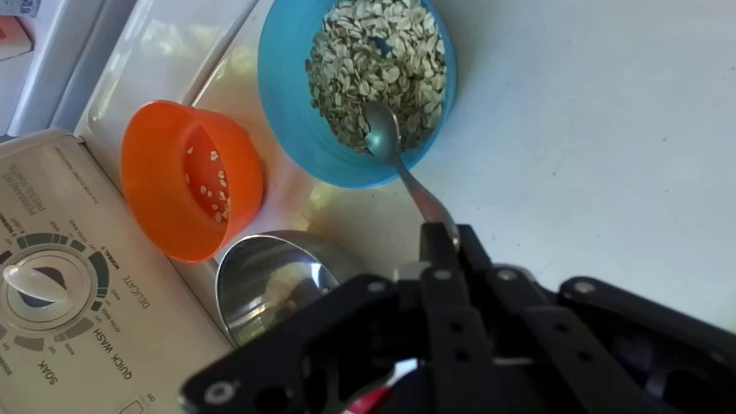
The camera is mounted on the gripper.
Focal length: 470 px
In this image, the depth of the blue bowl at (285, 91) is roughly 28 centimetres.
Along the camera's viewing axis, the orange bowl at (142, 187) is 37 centimetres out.
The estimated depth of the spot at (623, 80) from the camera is 23 centimetres.
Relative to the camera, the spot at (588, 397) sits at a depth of 8 centimetres.
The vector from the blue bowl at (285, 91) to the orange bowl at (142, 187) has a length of 17 centimetres.
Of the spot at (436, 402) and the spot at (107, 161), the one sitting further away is the spot at (107, 161).
